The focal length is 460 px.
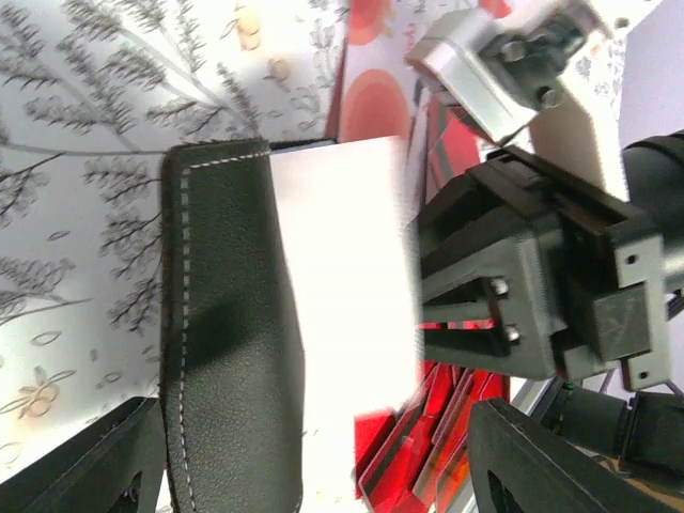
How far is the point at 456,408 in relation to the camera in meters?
0.319

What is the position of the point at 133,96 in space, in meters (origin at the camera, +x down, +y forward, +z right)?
(-0.045, 0.125, -0.059)

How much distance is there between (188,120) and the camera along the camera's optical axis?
0.458 ft

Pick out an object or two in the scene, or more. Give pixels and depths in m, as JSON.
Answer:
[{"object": "black stitched cover", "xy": [229, 321], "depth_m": 0.100}]

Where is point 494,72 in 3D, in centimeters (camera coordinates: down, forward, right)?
(-5.6, 14.2, 4.6)

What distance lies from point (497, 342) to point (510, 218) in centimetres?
5.1

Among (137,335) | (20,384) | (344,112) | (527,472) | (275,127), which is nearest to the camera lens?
(527,472)

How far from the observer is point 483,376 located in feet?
1.152

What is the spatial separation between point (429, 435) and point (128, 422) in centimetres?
25.5

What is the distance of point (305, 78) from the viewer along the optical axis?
176mm

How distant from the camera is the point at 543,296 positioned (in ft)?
0.523

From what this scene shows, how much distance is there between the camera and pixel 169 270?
0.303 feet

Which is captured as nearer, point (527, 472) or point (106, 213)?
point (527, 472)

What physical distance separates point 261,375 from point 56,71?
0.090 meters

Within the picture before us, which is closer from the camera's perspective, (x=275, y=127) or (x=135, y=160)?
(x=135, y=160)

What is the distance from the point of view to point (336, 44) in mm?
187

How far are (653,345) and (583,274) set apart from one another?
0.030 m

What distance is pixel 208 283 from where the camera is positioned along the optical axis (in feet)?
0.316
